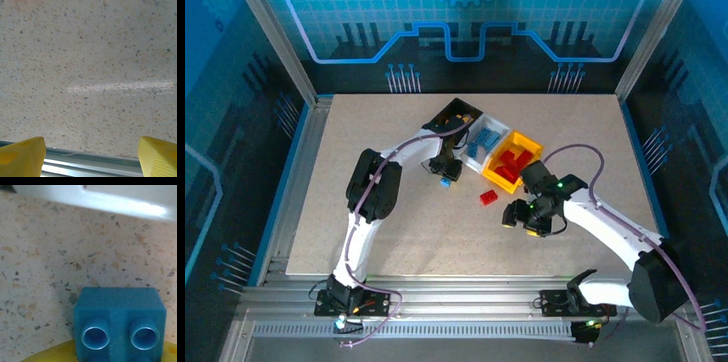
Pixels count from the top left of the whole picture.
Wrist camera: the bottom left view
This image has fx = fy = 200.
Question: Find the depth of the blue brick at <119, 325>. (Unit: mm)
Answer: 71mm

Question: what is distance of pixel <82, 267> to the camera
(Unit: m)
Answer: 0.084m

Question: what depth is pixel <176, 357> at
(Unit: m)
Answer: 0.069m

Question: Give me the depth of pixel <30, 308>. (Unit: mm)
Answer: 92mm

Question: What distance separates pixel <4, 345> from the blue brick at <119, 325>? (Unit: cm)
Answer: 6.0cm

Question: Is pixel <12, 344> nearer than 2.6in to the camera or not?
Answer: No

